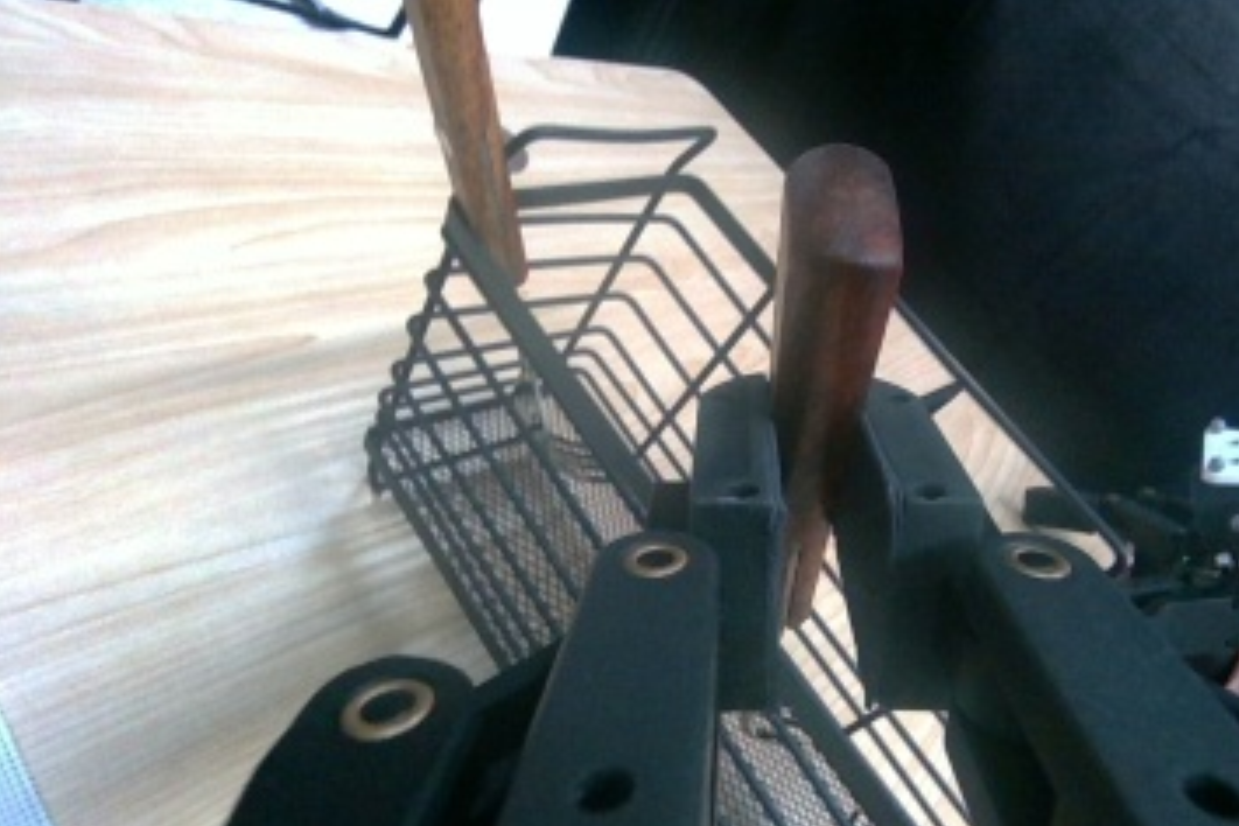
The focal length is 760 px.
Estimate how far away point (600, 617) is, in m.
0.064
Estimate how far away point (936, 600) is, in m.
0.078
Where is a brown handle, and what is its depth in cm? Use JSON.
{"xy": [481, 162], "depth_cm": 15.4}
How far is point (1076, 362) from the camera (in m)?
1.212
